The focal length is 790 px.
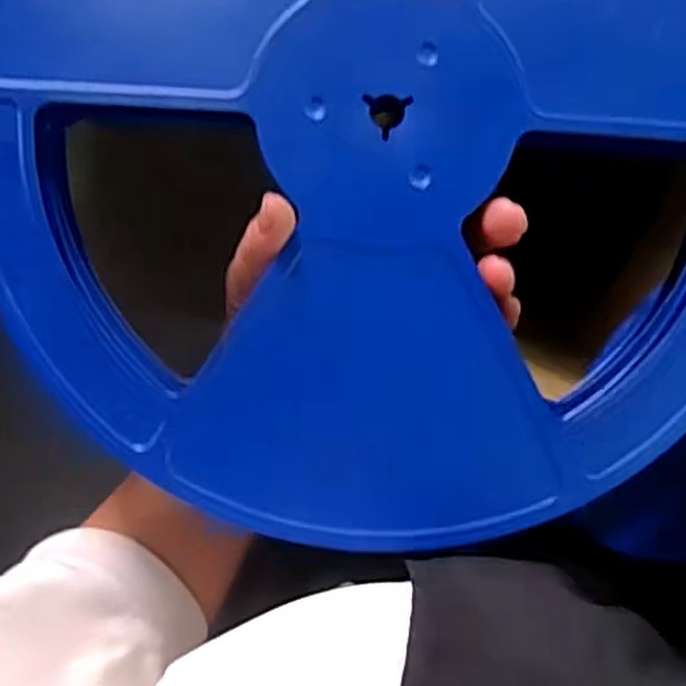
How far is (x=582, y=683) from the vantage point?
225 millimetres

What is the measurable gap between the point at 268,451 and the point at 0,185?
0.144 metres

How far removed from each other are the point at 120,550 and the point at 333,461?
101mm

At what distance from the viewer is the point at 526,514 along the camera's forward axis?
0.291 meters

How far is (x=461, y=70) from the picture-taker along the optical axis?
30.0 cm

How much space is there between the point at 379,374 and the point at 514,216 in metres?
0.079

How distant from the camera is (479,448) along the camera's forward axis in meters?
0.304

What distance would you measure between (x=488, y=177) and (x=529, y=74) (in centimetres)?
4.5

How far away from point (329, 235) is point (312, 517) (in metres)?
0.111

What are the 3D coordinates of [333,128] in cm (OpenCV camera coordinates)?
(-0.3, -8.2, 30.0)

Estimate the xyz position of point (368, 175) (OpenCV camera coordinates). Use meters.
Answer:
(0.010, -0.063, 0.299)

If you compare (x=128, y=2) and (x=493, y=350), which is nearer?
(x=493, y=350)

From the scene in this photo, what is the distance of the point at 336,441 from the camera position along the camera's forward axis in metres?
0.311

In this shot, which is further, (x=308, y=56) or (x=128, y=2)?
(x=128, y=2)

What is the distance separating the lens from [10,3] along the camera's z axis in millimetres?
317

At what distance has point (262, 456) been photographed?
30.7cm

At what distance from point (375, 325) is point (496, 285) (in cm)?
4.8

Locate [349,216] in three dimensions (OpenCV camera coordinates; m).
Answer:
(0.003, -0.048, 0.298)

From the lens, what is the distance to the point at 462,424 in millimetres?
305

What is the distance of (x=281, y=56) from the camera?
0.301 meters
